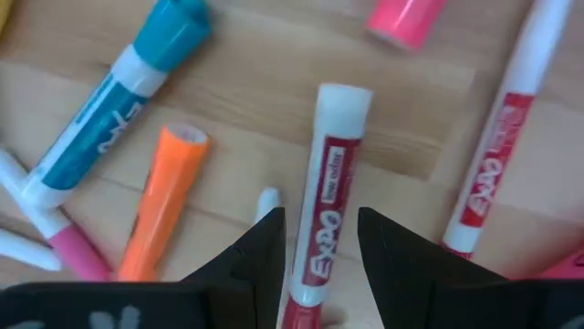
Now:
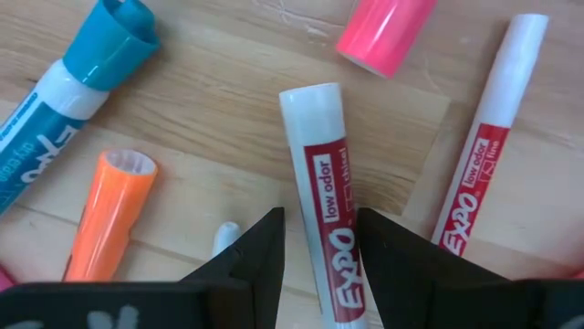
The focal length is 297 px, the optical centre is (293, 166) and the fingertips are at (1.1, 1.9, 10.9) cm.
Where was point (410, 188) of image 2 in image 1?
[436, 155]
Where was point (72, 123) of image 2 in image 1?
[139, 100]
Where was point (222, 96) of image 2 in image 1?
[264, 74]
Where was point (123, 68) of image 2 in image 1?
[182, 50]
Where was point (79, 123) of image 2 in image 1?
[144, 100]
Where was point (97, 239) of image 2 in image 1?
[157, 207]
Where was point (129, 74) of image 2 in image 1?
[185, 56]
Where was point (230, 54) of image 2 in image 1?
[272, 35]
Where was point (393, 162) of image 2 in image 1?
[421, 131]
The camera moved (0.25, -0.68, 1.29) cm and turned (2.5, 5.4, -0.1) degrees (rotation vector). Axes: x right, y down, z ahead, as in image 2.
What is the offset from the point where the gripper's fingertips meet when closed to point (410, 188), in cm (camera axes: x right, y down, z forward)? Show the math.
Match in image 1: (436, 155)
Lens distortion: small
With the camera's turn undone = (436, 155) rotated by (-2.5, -5.4, 0.1) degrees = (403, 168)
Disparity in y = 168 − 188 = -20 px
Pixels from centre = 168 − 166 = 2 px
Depth = (focal length × move down − pixels from centre × move ahead) / disparity = (297 × (-0.68) − 2 × 1.29) / (-20) = (-201.96 − 2.58) / (-20) = -204.54 / (-20) = 10.2 cm
Right of the camera = (x − centre x) × depth / focal length = (410 − 293) × 10.2 / 297 = 4.0 cm
Down from the camera = (y − centre y) × depth / focal length = (188 − 166) × 10.2 / 297 = 0.8 cm
Offset = (right, down, depth) − fingertips = (4.0, 0.8, 10.2) − (1.1, 1.9, 10.9) = (2.9, -1.1, -0.7) cm
Between the fingers? maybe
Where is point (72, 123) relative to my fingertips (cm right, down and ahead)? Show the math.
Match in image 1: (139, 100)
Lens distortion: small
With the camera's turn undone = (139, 100) rotated by (-2.5, -5.4, 0.1) degrees = (103, 110)
Disparity in x = 103 − 72 = 31 px
Pixels from centre = 103 − 293 = -190 px
Depth = (focal length × move right − pixels from centre × move ahead) / disparity = (297 × 0.25 − (-190) × 1.29) / 31 = (74.25 − (-245.1)) / 31 = 319.35 / 31 = 10.3 cm
Right of the camera = (x − centre x) × depth / focal length = (72 − 293) × 10.3 / 297 = -7.7 cm
Down from the camera = (y − centre y) × depth / focal length = (123 − 166) × 10.3 / 297 = -1.5 cm
Offset = (right, down, depth) − fingertips = (-7.7, -1.5, 10.3) − (1.1, 1.9, 10.9) = (-8.8, -3.4, -0.6) cm
Between the fingers? no
